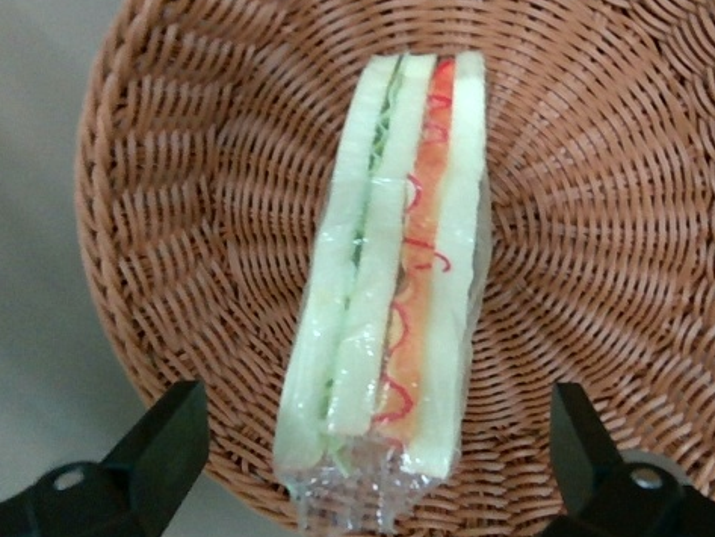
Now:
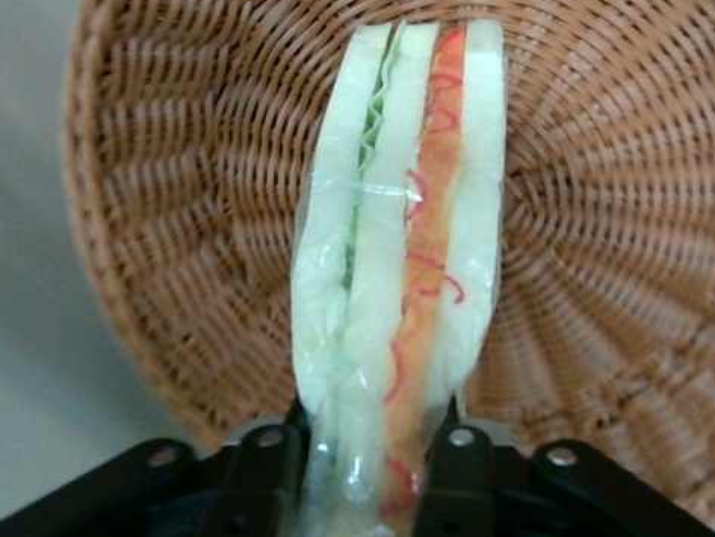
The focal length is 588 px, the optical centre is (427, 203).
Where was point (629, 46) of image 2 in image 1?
[592, 97]
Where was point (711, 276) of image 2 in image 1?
[664, 305]
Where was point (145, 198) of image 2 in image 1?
[149, 221]
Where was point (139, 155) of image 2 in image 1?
[145, 181]
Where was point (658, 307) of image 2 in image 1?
[618, 334]
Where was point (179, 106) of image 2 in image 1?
[184, 137]
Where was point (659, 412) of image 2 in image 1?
[619, 430]
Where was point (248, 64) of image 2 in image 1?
[249, 101]
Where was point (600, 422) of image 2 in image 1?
hidden
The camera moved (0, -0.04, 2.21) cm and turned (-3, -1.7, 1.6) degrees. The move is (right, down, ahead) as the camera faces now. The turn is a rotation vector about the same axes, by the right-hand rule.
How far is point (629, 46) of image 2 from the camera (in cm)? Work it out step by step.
Match in image 1: (592, 97)
Lens distortion: small
Without the rotation = (592, 97) rotated by (3, 1.7, -1.6) degrees = (609, 59)
Disparity in x = 609 - 629 = -20 px
Pixels from centre = 609 - 427 = 182 px
Depth = (focal length · move right - pixels from centre · move ahead) / disparity = (588 · 0 - 182 · 2.21) / (-20) = (0 - 402.22) / (-20) = -402.22 / (-20) = 20.1 cm
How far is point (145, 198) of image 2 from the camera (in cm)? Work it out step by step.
Match in image 1: (149, 221)
Lens distortion: small
Without the rotation = (149, 221) rotated by (3, 1.7, -1.6) degrees = (170, 198)
Disparity in x = 170 - 145 = 25 px
Pixels from centre = 170 - 427 = -257 px
Depth = (focal length · move right - pixels from centre · move ahead) / disparity = (588 · 0 - (-257) · 2.21) / 25 = (0 - (-567.97)) / 25 = 567.97 / 25 = 22.7 cm
